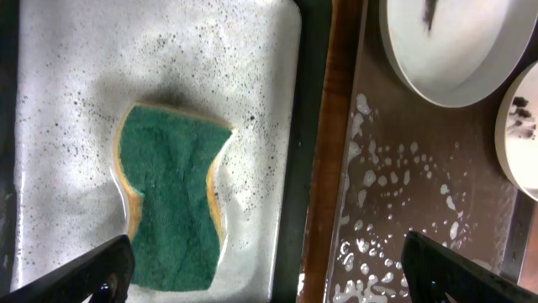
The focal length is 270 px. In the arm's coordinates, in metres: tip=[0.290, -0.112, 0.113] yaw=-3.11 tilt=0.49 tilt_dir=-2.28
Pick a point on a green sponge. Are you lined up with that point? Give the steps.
Green sponge: pixel (171, 144)
Where the gripper would land: (215, 181)
Error right in the image ≈ -0.031 m
Error up in the image ≈ 0.031 m
Image right, in the arm's axes = (cos(yaw), sin(yaw)) = (cos(-3.11), sin(-3.11)) = (-1.000, -0.032)
Image up, in the arm's axes = (-sin(yaw), cos(yaw)) = (0.032, -1.000)
Move = error right × image right + error up × image up = -0.031 × (-1.000, -0.032) + 0.031 × (0.032, -1.000) = (0.032, -0.030) m
Goal = tip + move = (0.290, -0.112) + (0.032, -0.030) = (0.322, -0.142) m
Length of the move = √(0.032² + (-0.030)²) = 0.044 m
Lined up (within 0.02 m)? 0.044 ≥ 0.02, so no
